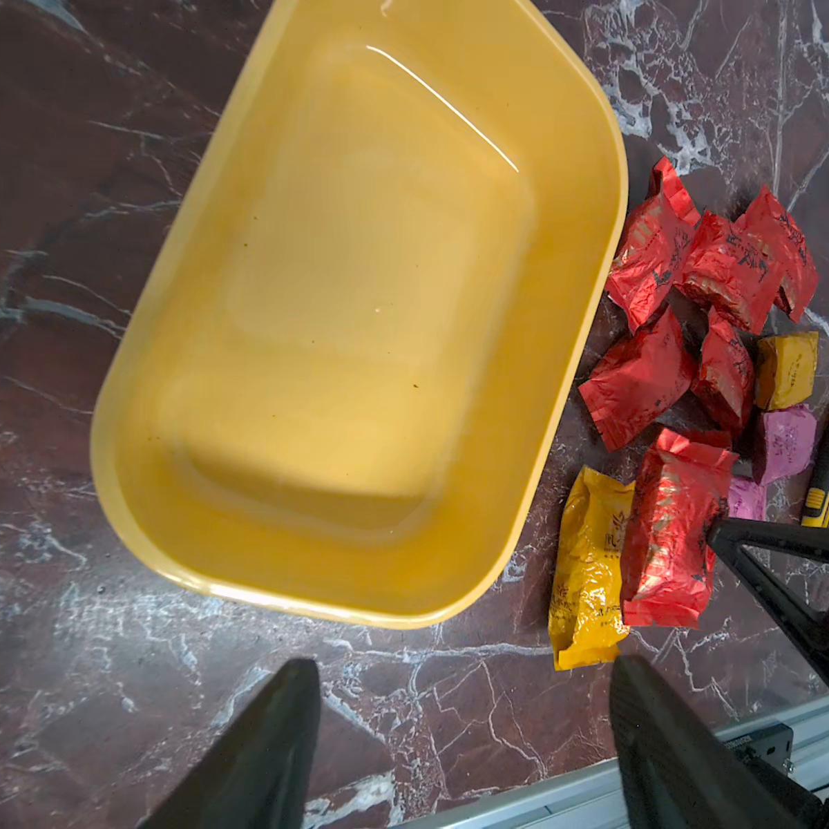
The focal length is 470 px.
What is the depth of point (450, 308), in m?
0.256
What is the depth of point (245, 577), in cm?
16.3
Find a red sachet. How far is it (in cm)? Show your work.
Position in the image: (642, 375)
Edge pixels: (612, 347), (665, 410)
Size in pixels = sqrt((665 - 612)**2 + (410 - 347)**2) = 82 px
Real size ~ 5.3 cm
Depth = focal length * real size / size in pixels = 470 * 5.3 / 82 = 30.4 cm
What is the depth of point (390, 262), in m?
0.237
